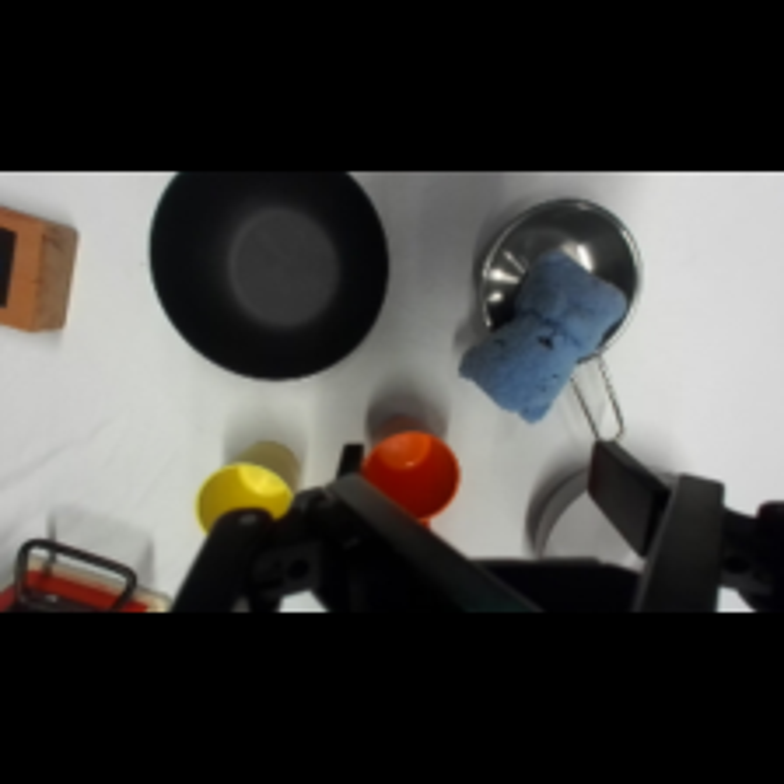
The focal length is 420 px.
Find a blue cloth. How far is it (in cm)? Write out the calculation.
Pixel: (565, 313)
Edge pixels: (495, 397), (589, 276)
Apparent span = √((589 - 495)² + (397 - 276)²) = 153 px
Physical span ≈ 11.5 cm
Distance = focal length × physical span / apparent span = 420 × 11.5 / 153 = 31.6 cm
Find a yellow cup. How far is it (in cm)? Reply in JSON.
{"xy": [274, 474], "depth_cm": 33.5}
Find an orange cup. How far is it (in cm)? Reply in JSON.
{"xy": [418, 470], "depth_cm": 41.3}
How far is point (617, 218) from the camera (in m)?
0.38
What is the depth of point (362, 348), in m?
0.39
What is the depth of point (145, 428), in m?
0.40
